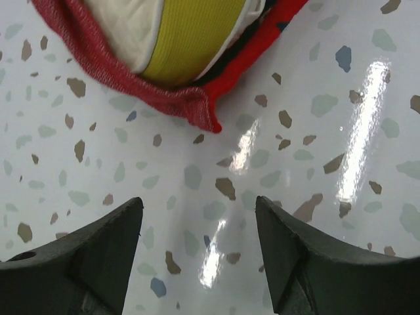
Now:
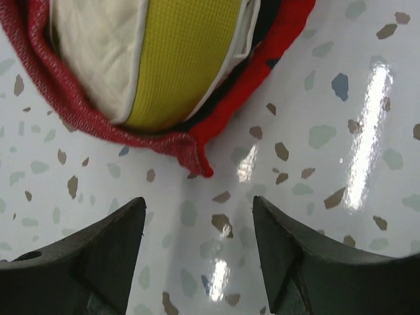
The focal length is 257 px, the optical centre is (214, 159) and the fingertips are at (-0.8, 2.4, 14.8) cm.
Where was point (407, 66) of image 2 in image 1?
[408, 41]
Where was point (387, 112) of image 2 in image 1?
[387, 84]
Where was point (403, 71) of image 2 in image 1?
[404, 45]
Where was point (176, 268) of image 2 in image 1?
[179, 229]
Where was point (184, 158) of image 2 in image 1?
[194, 116]
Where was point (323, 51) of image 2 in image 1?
[329, 24]
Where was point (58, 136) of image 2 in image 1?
[65, 101]
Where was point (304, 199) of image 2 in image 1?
[305, 164]
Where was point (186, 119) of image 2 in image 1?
[198, 78]
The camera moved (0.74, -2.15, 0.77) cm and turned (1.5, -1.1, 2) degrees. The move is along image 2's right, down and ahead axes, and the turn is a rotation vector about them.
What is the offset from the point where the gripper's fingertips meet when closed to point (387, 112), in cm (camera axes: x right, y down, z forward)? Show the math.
In image 1: (387, 84)
Lens distortion: small
With the camera's turn undone = (387, 84) rotated by (-1.5, 1.1, -2) degrees = (390, 84)
Disparity in y = 84 - 112 = -28 px
Pixels from centre = 84 - 159 = -75 px
Depth = (focal length * move down - pixels from centre * move ahead) / disparity = (257 * (-2.15) - (-75) * 0.77) / (-28) = (-552.55 - (-57.75)) / (-28) = -494.8 / (-28) = 17.7 cm
Right of the camera ≈ 12.1 cm
Down from the camera ≈ -3.3 cm
Offset = (right, down, depth) - fingertips = (12.1, -3.3, 17.7) - (-0.8, 2.4, 14.8) = (12.9, -5.7, 2.9) cm
Between the fingers? no
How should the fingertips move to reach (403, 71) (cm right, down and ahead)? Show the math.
In image 1: (404, 45)
Lens distortion: small
With the camera's turn undone = (404, 45) rotated by (-1.5, 1.1, -2) degrees = (405, 45)
Disparity in y = 45 - 71 = -26 px
Pixels from centre = 45 - 159 = -114 px
Depth = (focal length * move down - pixels from centre * move ahead) / disparity = (257 * (-2.15) - (-114) * 0.77) / (-26) = (-552.55 - (-87.78)) / (-26) = -464.77 / (-26) = 17.9 cm
Right of the camera ≈ 13.4 cm
Down from the camera ≈ -6.3 cm
Offset = (right, down, depth) - fingertips = (13.4, -6.3, 17.9) - (-0.8, 2.4, 14.8) = (14.2, -8.7, 3.1) cm
Between the fingers? no
